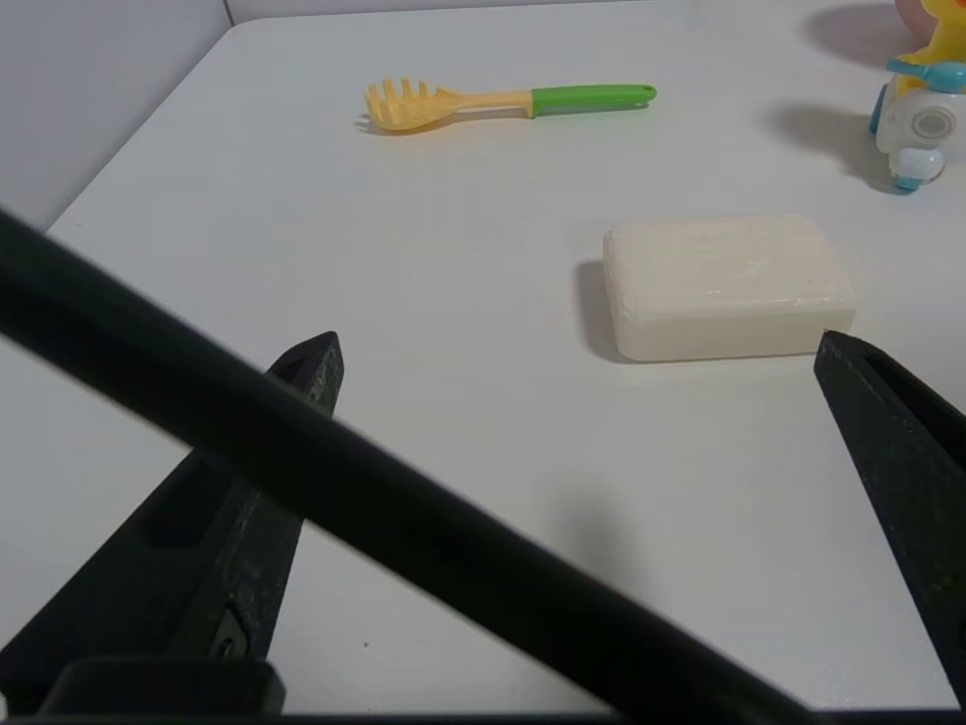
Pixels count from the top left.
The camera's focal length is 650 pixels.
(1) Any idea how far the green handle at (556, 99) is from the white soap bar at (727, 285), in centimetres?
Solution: 20.7 cm
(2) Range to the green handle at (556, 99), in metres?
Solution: 0.386 m
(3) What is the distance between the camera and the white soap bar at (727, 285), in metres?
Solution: 0.233 m
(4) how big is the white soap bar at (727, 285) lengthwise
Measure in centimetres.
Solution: 8.6 cm
